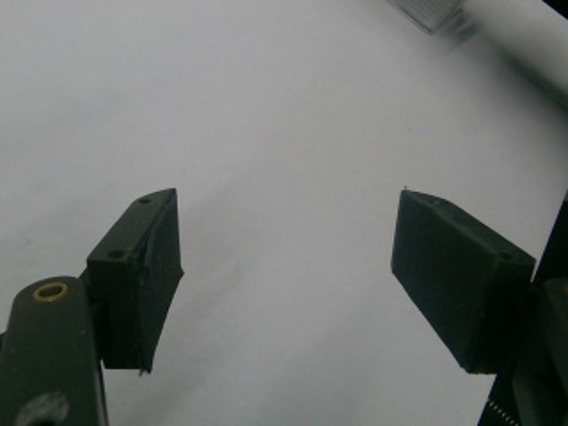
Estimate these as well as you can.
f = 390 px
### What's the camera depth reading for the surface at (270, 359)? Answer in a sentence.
Relative to the camera, the surface at (270, 359) sits at a depth of 0.158m.

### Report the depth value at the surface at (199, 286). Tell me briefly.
The surface at (199, 286) appears at a camera distance of 0.159m.

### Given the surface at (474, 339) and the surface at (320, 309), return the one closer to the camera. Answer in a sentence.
The nearer to the camera, of the surface at (474, 339) and the surface at (320, 309), is the surface at (474, 339).

